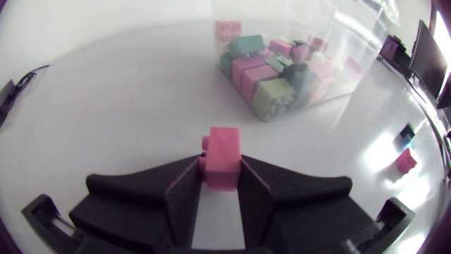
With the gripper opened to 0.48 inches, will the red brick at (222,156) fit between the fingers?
Nope
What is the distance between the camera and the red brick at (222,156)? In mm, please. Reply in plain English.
The red brick at (222,156) appears at a camera distance of 90 millimeters.
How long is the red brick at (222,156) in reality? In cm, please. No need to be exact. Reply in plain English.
The longest visible dimension of the red brick at (222,156) is 4 centimeters.
